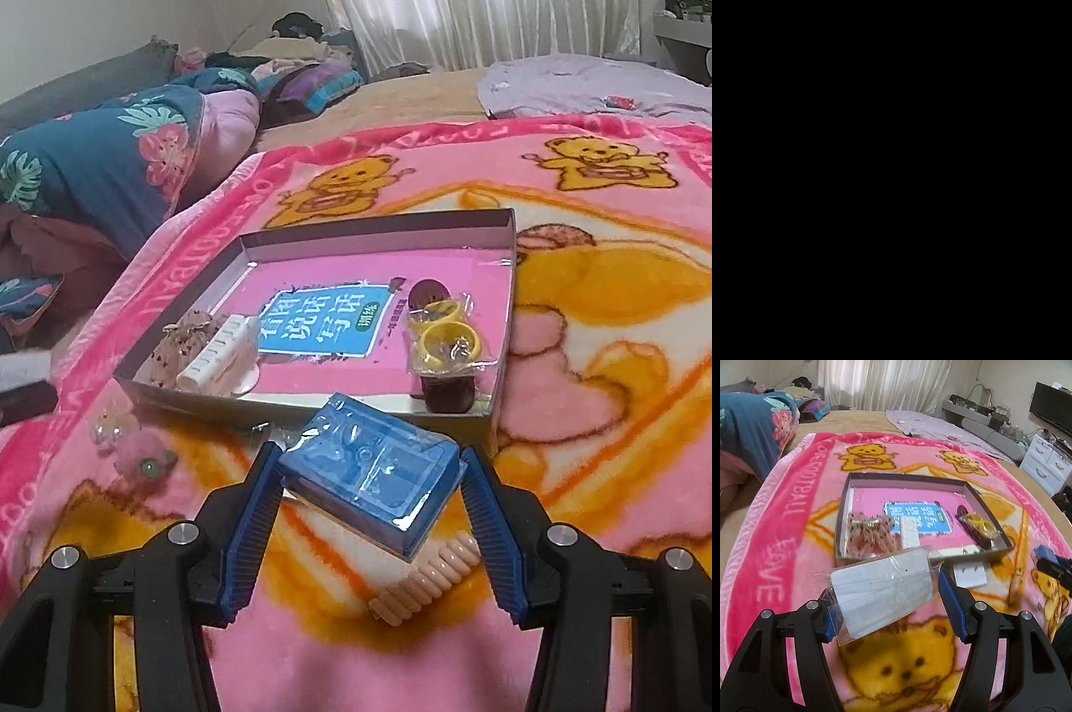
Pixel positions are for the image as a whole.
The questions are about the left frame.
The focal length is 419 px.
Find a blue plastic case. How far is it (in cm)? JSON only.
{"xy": [376, 482], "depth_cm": 9.7}
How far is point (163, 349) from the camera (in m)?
0.323
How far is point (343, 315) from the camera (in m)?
0.334
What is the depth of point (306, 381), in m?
0.293
